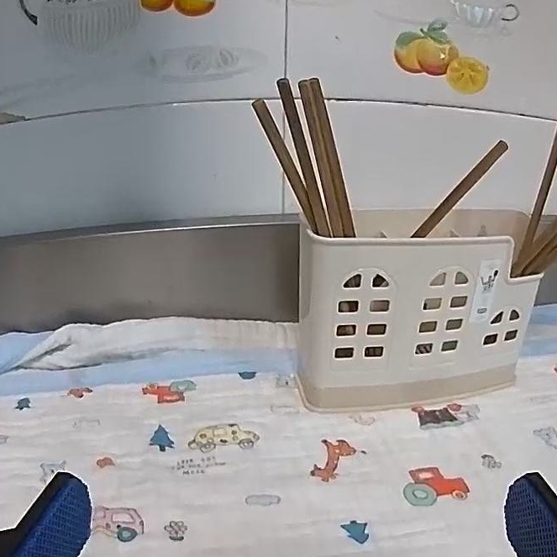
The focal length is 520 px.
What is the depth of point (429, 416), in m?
0.397
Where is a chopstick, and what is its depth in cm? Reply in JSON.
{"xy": [466, 183], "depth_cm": 30.6}
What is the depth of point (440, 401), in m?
0.412
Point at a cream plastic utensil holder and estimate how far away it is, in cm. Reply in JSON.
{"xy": [406, 320], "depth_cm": 37.0}
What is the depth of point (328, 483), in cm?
33.3
